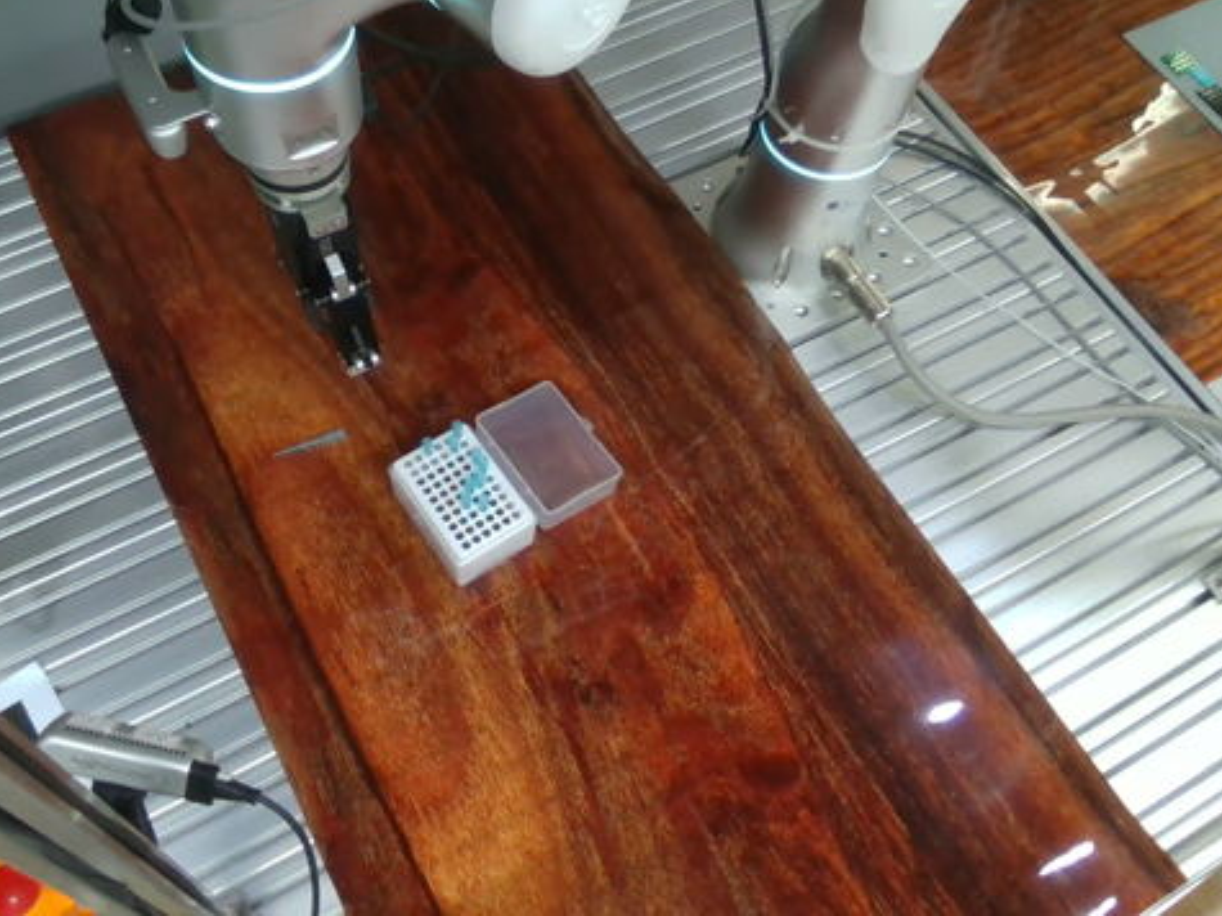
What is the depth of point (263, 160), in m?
0.735
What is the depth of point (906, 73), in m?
0.978
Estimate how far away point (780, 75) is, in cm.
104.2
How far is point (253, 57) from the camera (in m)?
0.658
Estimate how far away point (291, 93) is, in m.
0.692
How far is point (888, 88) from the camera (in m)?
0.986
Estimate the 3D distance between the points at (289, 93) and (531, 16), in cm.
16.1
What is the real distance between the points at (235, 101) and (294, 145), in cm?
4.3
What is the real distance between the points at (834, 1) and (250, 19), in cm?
51.0
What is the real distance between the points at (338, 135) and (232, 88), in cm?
7.2
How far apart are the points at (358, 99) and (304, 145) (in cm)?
4.9
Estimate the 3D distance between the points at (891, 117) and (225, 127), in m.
0.590
